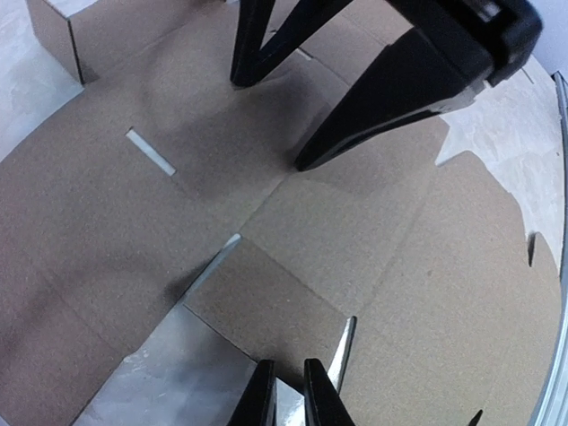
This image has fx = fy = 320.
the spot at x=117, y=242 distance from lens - 10.9 centimetres
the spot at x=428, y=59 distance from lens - 6.5 centimetres
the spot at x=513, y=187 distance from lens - 19.9 centimetres
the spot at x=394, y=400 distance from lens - 12.1 centimetres
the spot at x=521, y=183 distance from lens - 20.6 centimetres
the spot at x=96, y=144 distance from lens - 11.8 centimetres
